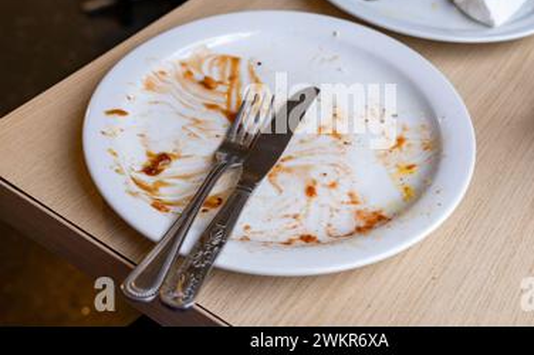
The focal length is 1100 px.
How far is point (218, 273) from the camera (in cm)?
73.1
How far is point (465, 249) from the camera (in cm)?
76.4
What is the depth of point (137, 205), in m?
0.740
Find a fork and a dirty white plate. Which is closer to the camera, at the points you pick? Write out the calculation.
Fork: at (182, 225), depth ≈ 72.7 cm
Dirty white plate: at (315, 168), depth ≈ 80.6 cm
Comparison: 72.7 < 80.6
Answer: fork
